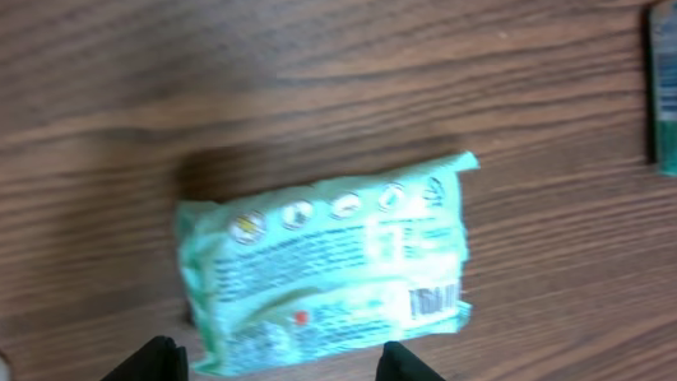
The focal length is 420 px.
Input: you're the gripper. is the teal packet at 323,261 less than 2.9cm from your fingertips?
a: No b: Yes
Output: a
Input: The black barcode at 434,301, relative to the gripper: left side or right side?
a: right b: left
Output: a
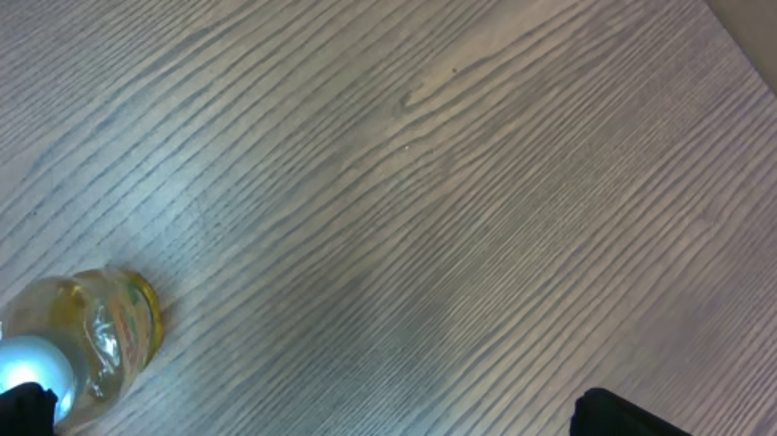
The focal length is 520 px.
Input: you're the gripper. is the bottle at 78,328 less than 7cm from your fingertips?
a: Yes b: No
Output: b
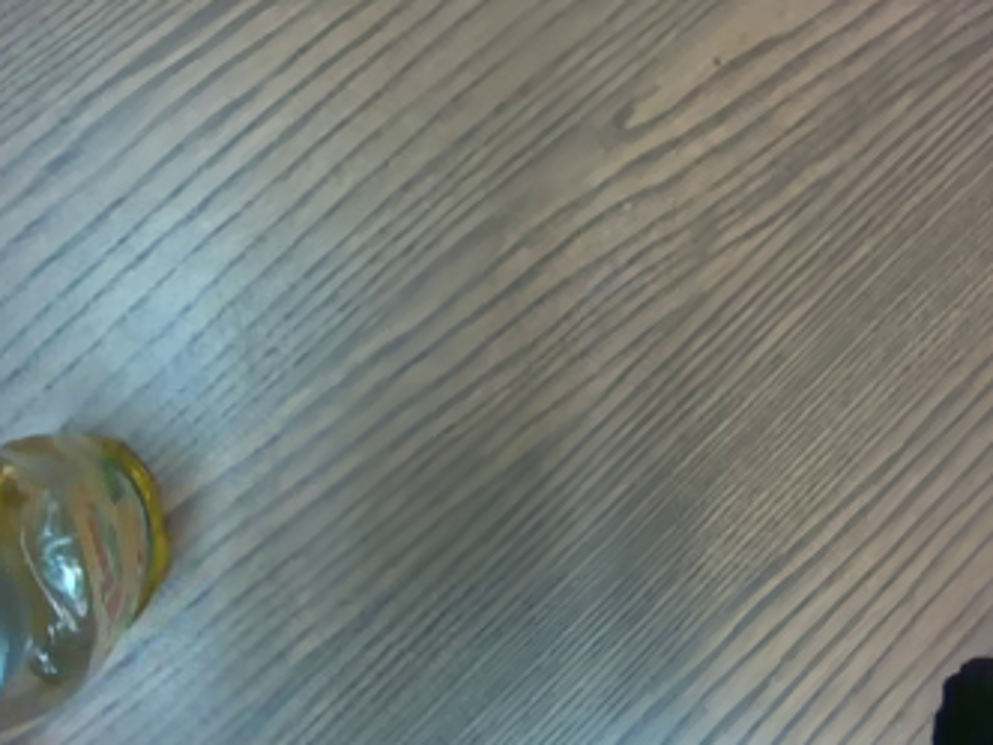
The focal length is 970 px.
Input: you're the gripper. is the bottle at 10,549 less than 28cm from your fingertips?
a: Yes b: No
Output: a
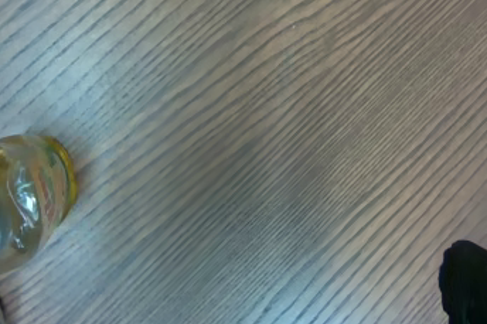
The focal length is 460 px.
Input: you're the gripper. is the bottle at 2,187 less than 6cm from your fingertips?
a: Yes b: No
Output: b
